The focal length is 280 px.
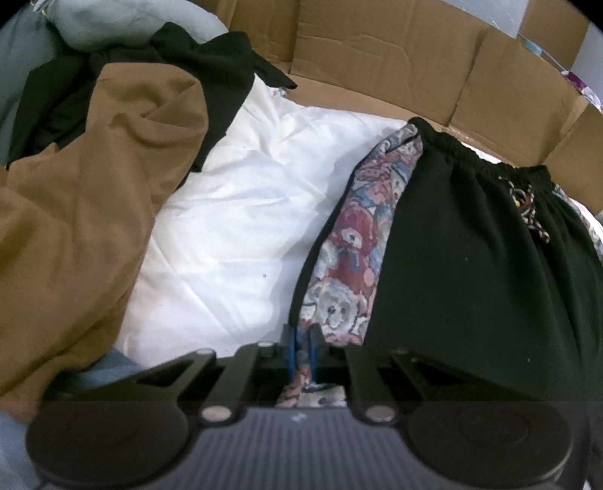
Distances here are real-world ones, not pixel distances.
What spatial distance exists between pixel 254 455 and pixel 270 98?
0.967ft

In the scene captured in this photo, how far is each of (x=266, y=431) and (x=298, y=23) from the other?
1.660 ft

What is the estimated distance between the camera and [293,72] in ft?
1.342

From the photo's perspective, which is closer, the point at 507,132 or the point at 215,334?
the point at 215,334

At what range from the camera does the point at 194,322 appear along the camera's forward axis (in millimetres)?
150

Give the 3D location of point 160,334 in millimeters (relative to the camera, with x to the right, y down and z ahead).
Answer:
(-85, 46, 141)

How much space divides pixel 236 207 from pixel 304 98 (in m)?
0.270

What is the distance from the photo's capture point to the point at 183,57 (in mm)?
172

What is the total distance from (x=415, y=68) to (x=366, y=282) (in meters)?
0.391

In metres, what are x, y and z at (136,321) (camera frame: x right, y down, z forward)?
(-0.102, 0.040, 0.140)

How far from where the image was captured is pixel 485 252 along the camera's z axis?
208mm

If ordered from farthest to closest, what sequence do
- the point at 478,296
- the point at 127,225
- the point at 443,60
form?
the point at 443,60, the point at 478,296, the point at 127,225

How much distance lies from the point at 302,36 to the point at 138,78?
324 millimetres

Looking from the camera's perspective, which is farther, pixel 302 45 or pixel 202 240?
pixel 302 45

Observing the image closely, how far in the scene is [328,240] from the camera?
0.170m

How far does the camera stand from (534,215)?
0.740 feet

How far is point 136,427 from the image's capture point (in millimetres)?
44

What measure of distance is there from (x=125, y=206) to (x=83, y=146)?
6.1 centimetres

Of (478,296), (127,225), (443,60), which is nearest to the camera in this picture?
(127,225)

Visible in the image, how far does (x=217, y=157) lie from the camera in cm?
20.9

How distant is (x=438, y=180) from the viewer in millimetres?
245

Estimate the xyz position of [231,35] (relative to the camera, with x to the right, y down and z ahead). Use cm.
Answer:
(-6.9, -20.9, 19.0)
